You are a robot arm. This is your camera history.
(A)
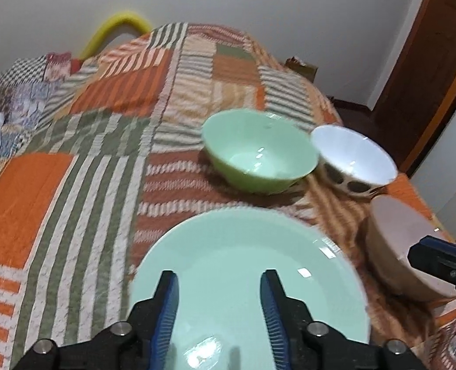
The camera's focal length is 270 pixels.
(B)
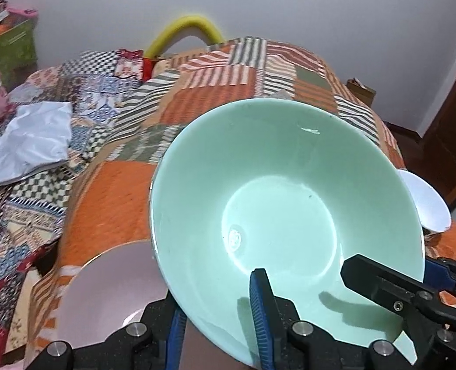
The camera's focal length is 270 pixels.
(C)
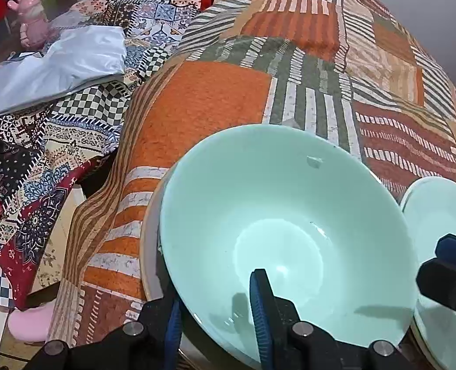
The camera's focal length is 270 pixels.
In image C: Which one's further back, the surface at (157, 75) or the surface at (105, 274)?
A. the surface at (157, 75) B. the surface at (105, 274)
A
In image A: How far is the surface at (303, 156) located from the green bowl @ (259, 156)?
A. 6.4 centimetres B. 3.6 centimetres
A
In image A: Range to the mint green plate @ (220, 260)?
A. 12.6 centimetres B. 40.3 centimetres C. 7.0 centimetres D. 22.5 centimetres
D
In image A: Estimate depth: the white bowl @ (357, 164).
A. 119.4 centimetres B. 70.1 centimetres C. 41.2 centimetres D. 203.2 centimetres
C
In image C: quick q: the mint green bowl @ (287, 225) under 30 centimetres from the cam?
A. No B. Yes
B
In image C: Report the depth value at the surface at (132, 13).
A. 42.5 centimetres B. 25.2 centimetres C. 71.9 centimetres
C
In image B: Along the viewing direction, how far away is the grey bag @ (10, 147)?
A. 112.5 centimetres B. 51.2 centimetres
B
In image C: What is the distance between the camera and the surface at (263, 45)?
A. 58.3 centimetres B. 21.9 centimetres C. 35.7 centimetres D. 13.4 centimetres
C
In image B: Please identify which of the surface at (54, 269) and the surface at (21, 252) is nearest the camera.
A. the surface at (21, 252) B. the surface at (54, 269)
B
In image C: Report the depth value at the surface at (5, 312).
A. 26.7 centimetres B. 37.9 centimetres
A
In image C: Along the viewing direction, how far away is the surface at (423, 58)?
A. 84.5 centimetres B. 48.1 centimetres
B
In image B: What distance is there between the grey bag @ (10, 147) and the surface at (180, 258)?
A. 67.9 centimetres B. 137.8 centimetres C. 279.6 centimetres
A
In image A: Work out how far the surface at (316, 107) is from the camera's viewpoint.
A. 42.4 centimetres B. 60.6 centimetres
B
